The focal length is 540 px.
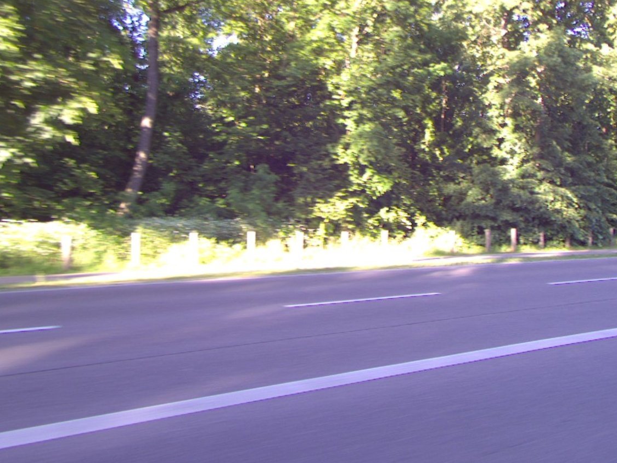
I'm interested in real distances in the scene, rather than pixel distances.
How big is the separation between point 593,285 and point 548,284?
2.95ft

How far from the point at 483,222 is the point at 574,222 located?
422 centimetres

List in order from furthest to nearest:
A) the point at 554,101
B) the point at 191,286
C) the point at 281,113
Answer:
the point at 554,101
the point at 281,113
the point at 191,286

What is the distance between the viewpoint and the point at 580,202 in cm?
2416

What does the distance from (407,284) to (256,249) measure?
24.8ft

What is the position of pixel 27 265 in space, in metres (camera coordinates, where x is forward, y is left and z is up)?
(13.23, 6.76, -0.77)

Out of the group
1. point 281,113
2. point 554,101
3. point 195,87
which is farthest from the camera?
point 554,101

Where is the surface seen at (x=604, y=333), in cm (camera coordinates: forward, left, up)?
(646, -355, -118)

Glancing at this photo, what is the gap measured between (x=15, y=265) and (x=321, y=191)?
9.38 meters

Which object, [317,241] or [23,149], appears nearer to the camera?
[23,149]

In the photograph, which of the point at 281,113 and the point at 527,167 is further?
the point at 527,167

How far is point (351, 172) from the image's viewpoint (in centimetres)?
1941

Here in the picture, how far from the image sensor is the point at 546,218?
2286cm

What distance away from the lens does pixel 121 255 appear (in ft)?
48.5

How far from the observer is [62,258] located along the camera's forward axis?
13.3 m

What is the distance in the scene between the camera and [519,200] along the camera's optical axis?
22.0 metres

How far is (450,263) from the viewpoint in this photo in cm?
1372

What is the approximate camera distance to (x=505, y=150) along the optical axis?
941 inches

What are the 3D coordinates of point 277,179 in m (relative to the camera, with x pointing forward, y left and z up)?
(22.71, 1.30, 2.12)

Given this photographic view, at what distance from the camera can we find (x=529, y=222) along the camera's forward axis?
22.8 m

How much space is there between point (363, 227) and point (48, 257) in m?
10.4

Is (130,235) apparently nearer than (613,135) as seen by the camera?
Yes

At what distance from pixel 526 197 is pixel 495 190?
1.30 metres
